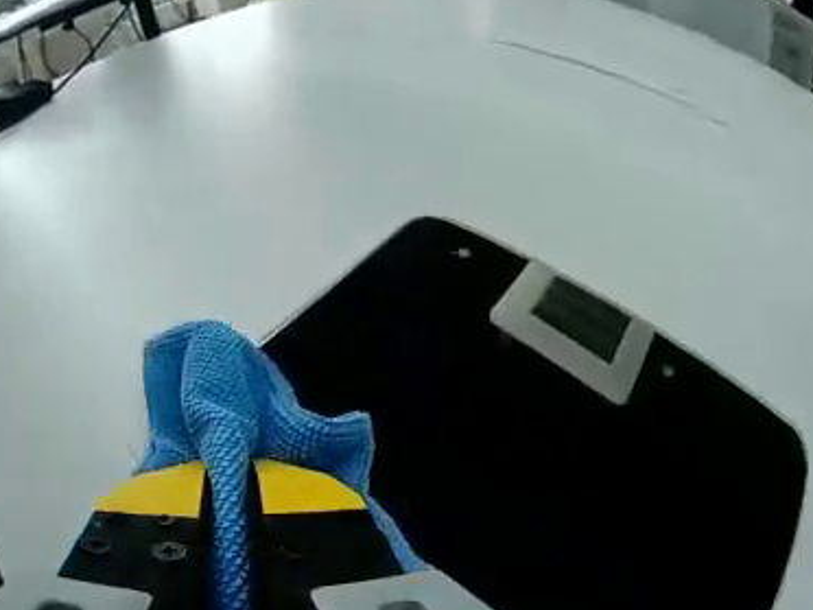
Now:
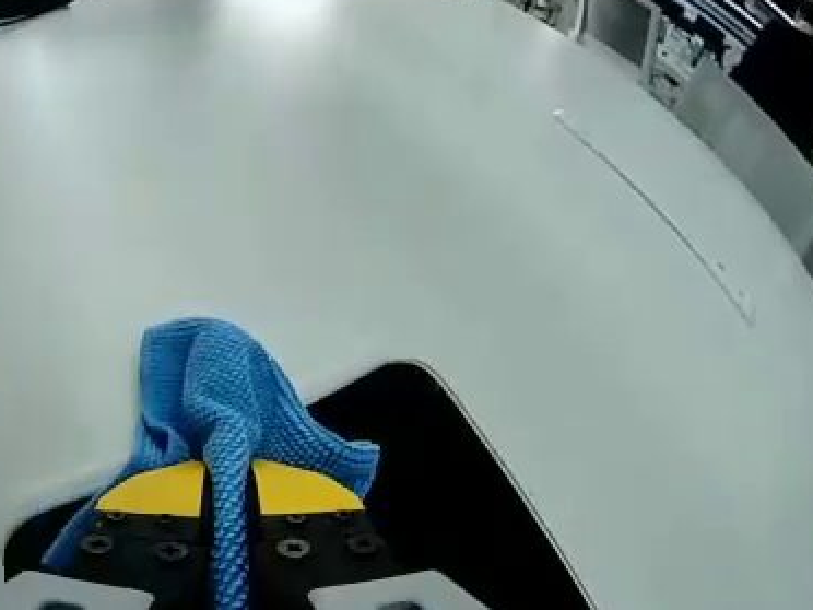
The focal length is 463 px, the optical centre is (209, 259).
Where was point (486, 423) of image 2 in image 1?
[509, 253]
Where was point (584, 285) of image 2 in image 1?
[555, 143]
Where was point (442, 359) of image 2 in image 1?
[454, 224]
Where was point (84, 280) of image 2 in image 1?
[155, 266]
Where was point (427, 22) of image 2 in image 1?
[358, 11]
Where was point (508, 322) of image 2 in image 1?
[498, 185]
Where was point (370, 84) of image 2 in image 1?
[326, 71]
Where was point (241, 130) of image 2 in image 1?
[236, 135]
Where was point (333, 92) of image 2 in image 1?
[298, 87]
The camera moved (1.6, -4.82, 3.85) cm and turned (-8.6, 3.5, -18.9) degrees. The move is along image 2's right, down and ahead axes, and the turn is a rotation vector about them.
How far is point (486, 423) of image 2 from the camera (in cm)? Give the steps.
Match in image 1: (509, 253)
Lens distortion: too large to triangulate
Estimated depth ≈ 14.2 cm
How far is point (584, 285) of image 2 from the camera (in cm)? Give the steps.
Match in image 1: (555, 143)
Lens distortion: too large to triangulate
Estimated depth ≈ 19.3 cm
